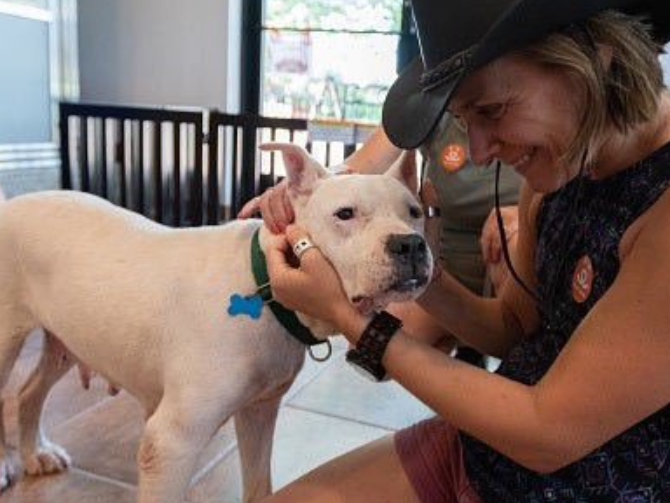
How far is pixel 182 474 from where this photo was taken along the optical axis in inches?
43.5

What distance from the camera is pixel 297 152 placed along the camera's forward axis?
106 centimetres

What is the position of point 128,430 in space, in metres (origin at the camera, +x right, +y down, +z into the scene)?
(-0.57, 0.50, 1.88)

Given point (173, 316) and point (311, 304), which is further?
point (173, 316)

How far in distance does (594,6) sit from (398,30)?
10.5 ft

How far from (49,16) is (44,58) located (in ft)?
0.78

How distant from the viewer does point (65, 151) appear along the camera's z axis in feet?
12.3

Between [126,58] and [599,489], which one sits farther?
[126,58]

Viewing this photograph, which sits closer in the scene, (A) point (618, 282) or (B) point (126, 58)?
(A) point (618, 282)

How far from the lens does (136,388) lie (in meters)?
1.27

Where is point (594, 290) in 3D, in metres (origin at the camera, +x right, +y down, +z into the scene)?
(0.36, 0.06, 0.78)

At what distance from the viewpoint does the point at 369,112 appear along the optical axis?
387cm

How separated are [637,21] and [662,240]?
290 mm

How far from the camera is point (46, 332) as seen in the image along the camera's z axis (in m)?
1.58

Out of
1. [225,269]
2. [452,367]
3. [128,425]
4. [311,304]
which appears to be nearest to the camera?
[452,367]

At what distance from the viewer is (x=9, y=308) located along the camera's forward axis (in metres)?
1.48

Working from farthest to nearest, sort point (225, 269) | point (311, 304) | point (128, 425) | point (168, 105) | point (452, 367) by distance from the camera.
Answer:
1. point (168, 105)
2. point (128, 425)
3. point (225, 269)
4. point (311, 304)
5. point (452, 367)

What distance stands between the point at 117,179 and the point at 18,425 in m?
2.07

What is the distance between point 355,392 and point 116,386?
851mm

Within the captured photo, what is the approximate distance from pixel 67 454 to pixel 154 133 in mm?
2009

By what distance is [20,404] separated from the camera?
5.43 feet

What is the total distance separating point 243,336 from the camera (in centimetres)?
109

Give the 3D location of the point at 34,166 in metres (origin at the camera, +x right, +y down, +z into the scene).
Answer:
(-1.64, -0.49, 3.65)
